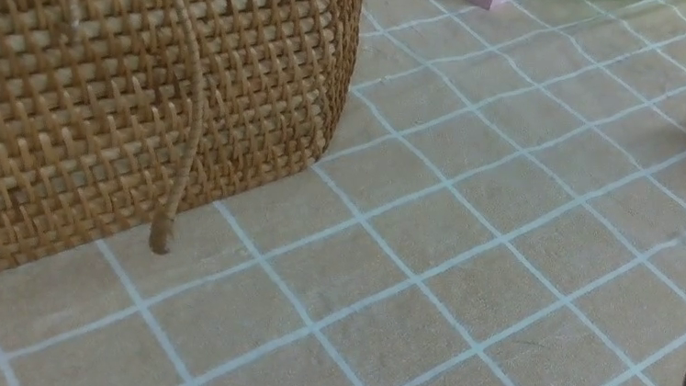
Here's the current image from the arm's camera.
Looking at the spot at pixel (216, 213) and the basket at pixel (52, 107), the one further back is the spot at pixel (216, 213).
From the lens, the spot at pixel (320, 245) is about 0.35 m away.
The depth of the spot at pixel (81, 278) is 0.32 m.
Depth comparison of the checked cloth at pixel (410, 318) and the spot at pixel (428, 119): the farther is the spot at pixel (428, 119).
The basket at pixel (52, 107) and the spot at pixel (428, 119) sit about 0.20 m from each other.
